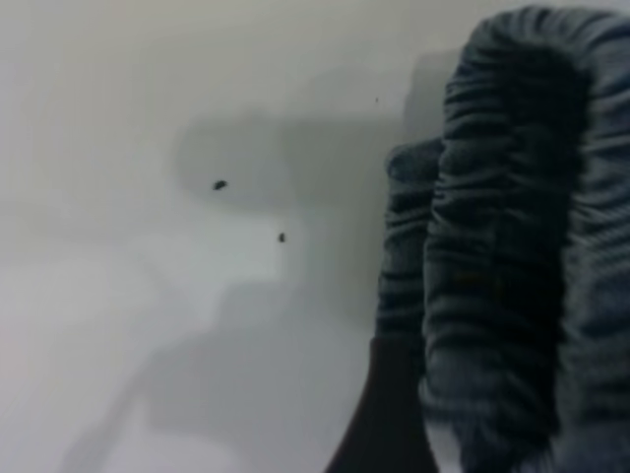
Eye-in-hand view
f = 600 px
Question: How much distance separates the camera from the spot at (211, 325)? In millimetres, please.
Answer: About 169 millimetres.

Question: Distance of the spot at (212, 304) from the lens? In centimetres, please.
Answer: The spot at (212, 304) sits about 17.0 centimetres away.

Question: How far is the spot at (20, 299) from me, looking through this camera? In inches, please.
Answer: Around 6.7 inches.

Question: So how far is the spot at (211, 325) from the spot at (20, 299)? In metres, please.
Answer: Approximately 0.054 metres.

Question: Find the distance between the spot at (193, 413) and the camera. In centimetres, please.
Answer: Roughly 16.6 centimetres from the viewpoint.

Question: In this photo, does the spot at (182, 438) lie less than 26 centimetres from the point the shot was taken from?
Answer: Yes.

